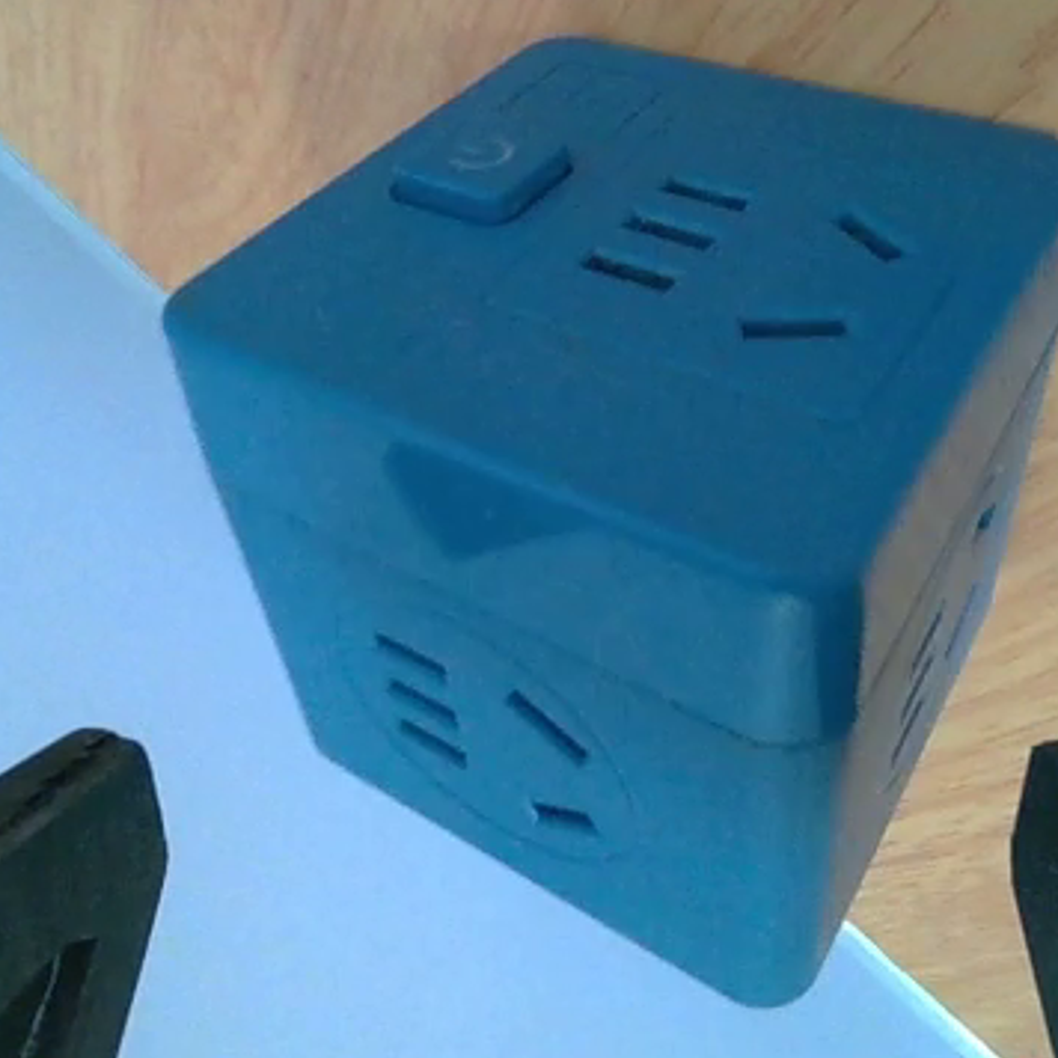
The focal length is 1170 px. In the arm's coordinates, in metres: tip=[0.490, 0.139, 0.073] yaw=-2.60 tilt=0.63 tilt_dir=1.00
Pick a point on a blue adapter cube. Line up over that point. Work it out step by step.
Blue adapter cube: at (613, 411)
Where the gripper would land: (589, 792)
Offset right in the image: about -0.004 m
Offset up in the image: about 0.035 m
Image right, in the arm's axes = (cos(yaw), sin(yaw)) = (cos(-2.60), sin(-2.60)) = (-0.857, -0.516)
Image up, in the arm's axes = (-sin(yaw), cos(yaw)) = (0.516, -0.857)
Move = offset right * image right + offset up * image up = -0.004 * (-0.857, -0.516) + 0.035 * (0.516, -0.857) = (0.021, -0.028) m
Goal = tip + move = (0.490, 0.139) + (0.021, -0.028) = (0.511, 0.111) m
Length of the move = sqrt(0.021^2 + (-0.028)^2) = 0.035 m
Already lined up (within 0.02 m)? 0.035 >= 0.02, so no
